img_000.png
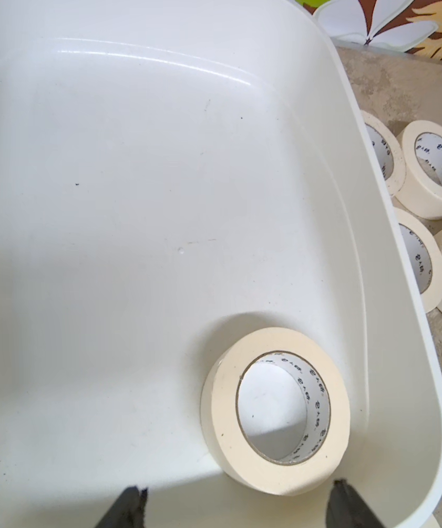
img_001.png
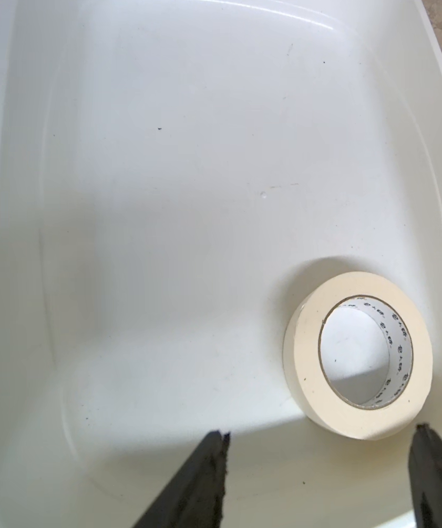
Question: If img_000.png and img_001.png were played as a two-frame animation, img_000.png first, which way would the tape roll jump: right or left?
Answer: right

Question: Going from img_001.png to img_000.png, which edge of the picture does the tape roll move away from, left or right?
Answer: right

